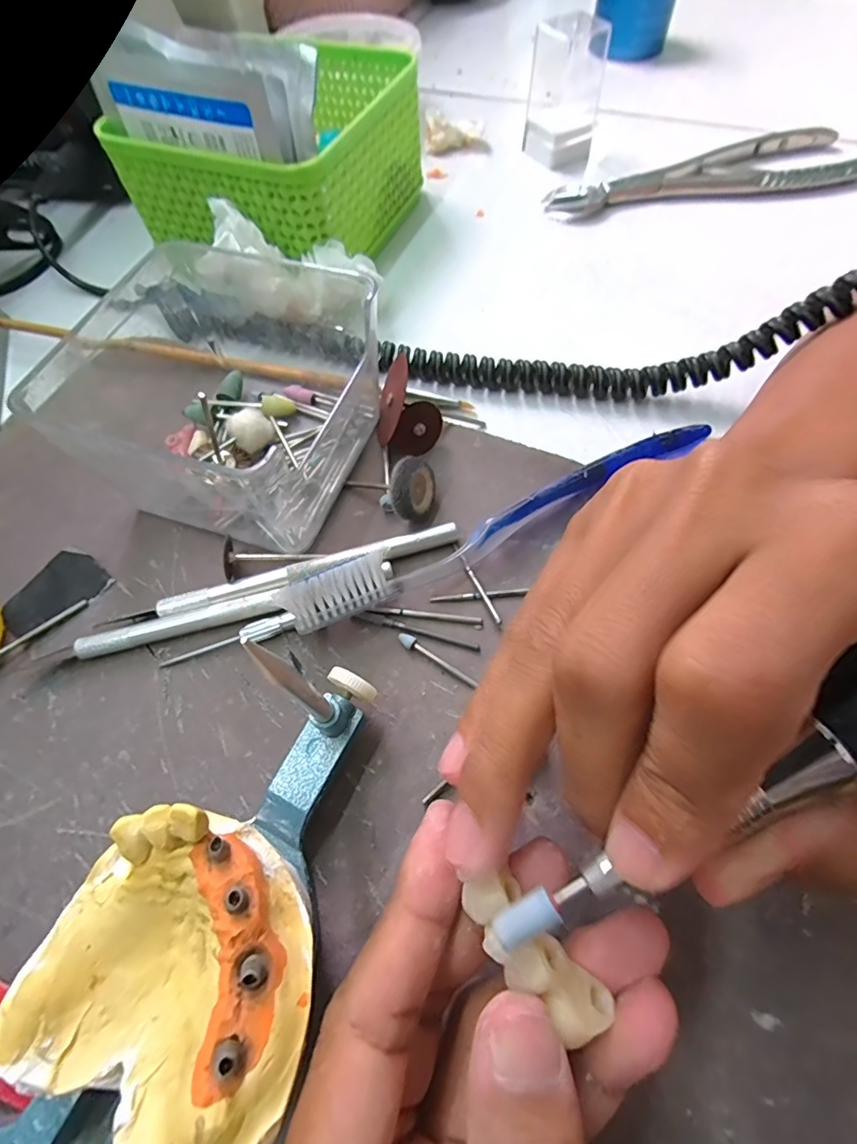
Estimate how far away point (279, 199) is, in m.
0.26
